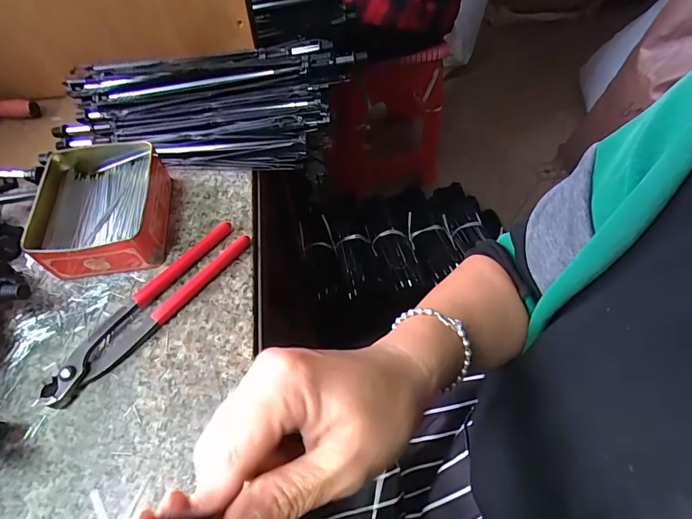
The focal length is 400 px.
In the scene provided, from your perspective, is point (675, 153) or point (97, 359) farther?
point (97, 359)

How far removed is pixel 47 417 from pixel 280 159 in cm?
29.9

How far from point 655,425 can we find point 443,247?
905 mm

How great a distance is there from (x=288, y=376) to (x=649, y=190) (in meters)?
0.21

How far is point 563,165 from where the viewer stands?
1.53m

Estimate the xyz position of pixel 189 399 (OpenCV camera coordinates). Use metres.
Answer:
(-0.121, 0.108, 0.305)

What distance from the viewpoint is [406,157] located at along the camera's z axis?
1415mm

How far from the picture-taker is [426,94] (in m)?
1.19

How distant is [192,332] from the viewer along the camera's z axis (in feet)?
1.09

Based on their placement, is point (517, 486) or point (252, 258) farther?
point (252, 258)

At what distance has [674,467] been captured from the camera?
0.573ft

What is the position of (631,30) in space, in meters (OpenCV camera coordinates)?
(1.055, -0.845, 1.465)

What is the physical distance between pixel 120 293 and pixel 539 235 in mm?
352

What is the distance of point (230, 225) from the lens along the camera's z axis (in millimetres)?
383

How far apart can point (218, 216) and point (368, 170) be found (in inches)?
41.71

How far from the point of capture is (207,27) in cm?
48.4

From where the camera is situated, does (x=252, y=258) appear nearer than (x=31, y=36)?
Yes

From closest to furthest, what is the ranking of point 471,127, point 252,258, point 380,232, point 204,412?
point 204,412 → point 252,258 → point 380,232 → point 471,127

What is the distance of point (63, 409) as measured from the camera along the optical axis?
0.30 meters

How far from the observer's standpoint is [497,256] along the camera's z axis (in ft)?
1.05

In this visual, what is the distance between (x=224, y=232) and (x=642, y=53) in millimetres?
1317

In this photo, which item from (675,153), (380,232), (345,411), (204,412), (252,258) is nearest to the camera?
(345,411)

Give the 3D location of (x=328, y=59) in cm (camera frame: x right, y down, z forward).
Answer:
(-1.9, -21.9, 43.6)
